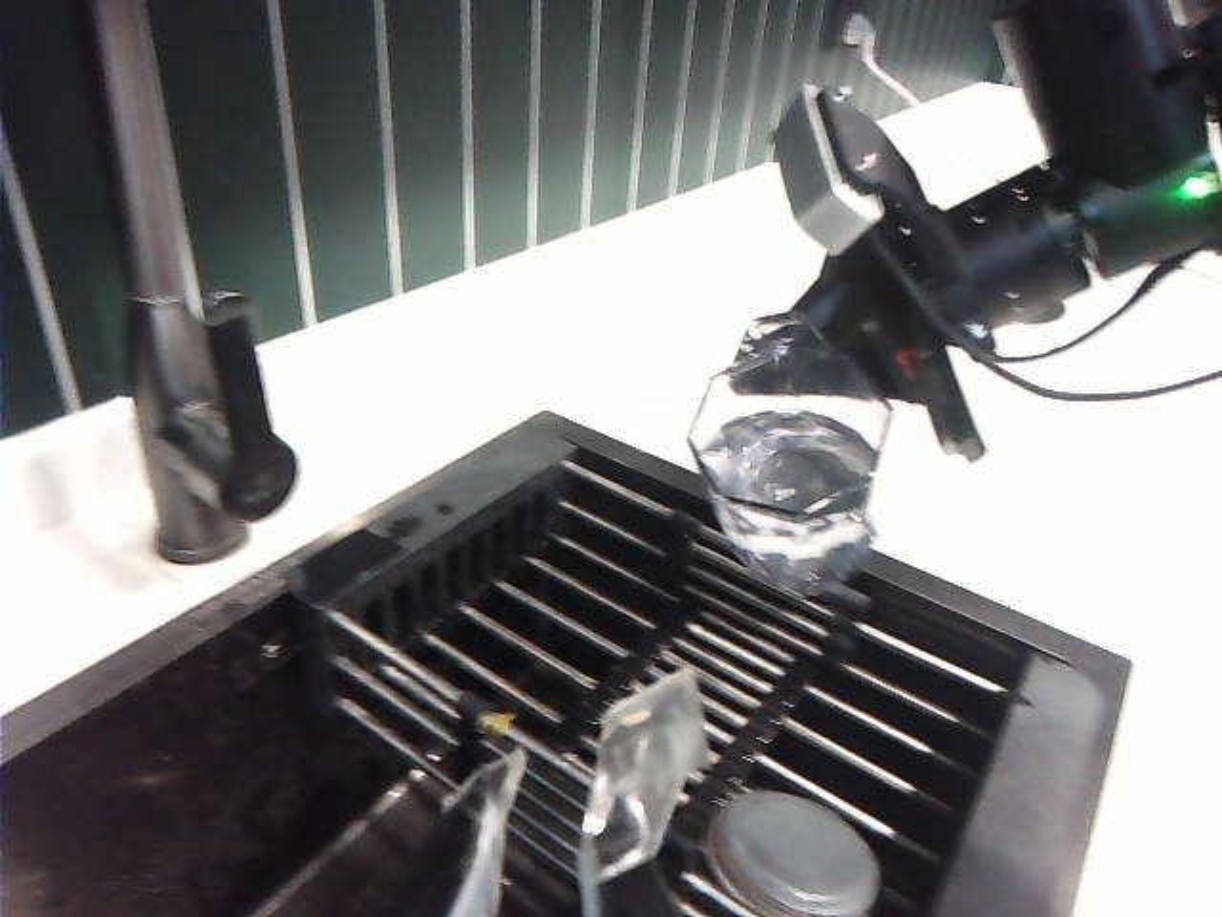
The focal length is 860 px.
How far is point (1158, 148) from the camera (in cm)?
32.1
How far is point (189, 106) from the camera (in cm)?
45.5
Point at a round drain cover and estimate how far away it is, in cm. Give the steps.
Location: (787, 854)
Opposite edges: (709, 853), (871, 853)
Size in pixels = 871 − 709 = 162 px
Physical size ≈ 7.7 cm
Depth = focal length × physical size / size in pixels = 860 × 7.7 / 162 = 40.9 cm
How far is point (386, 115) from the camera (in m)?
0.563
